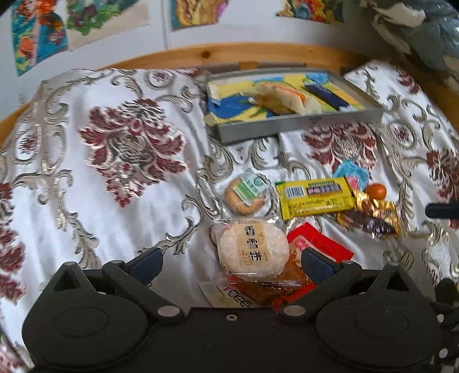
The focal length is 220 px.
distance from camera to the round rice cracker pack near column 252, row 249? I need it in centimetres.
About 20.7 cm.
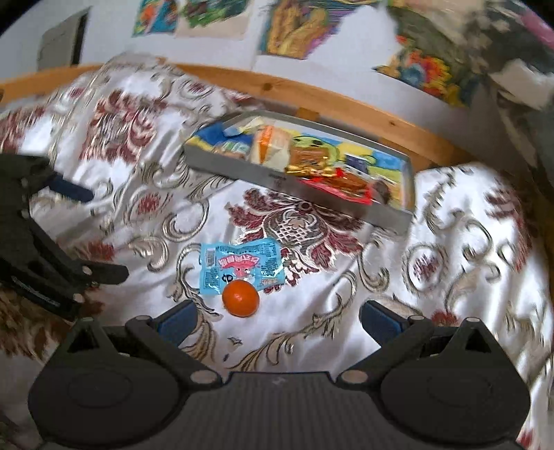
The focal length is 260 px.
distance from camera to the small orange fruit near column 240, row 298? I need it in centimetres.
About 22.5 cm.
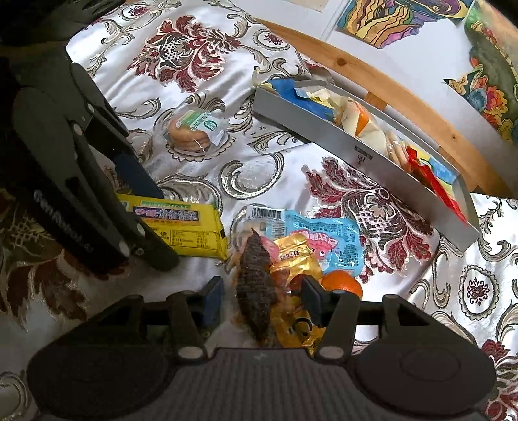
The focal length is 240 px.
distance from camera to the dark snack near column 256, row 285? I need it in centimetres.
About 15.1 cm.
